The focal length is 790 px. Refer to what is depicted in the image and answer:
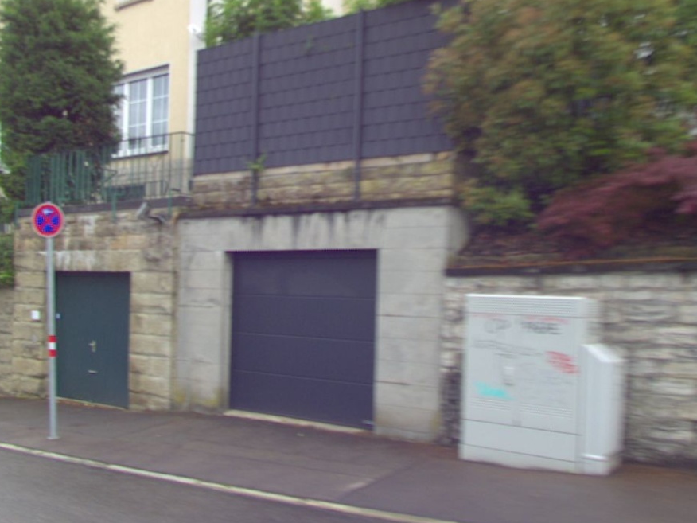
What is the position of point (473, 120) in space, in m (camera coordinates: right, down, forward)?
(1.39, -1.54, 9.14)

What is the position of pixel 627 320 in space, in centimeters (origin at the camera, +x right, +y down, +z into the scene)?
(267, 56, 785)

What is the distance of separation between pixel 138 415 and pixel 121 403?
48.0 inches

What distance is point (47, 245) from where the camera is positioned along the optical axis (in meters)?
13.4

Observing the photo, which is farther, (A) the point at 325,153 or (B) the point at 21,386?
(B) the point at 21,386

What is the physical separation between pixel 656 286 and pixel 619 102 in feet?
6.02

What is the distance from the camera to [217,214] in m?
11.1

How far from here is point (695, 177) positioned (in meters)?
7.53

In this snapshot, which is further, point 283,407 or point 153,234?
point 153,234

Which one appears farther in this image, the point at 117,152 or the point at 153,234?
the point at 117,152

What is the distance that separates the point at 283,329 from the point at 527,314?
391 centimetres

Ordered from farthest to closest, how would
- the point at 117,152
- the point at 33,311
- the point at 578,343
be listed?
the point at 117,152, the point at 33,311, the point at 578,343

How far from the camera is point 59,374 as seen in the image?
44.2ft

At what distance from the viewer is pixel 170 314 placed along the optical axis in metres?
11.5

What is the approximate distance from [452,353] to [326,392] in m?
2.01

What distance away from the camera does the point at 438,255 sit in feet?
29.8

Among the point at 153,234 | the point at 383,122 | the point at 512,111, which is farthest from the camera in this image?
the point at 153,234

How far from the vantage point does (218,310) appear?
11035 millimetres

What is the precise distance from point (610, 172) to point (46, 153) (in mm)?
11862

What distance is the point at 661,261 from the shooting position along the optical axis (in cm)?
766

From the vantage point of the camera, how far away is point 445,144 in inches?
370

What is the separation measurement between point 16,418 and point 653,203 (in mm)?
9161

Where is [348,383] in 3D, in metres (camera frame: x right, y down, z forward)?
(-0.01, 1.49, 9.99)
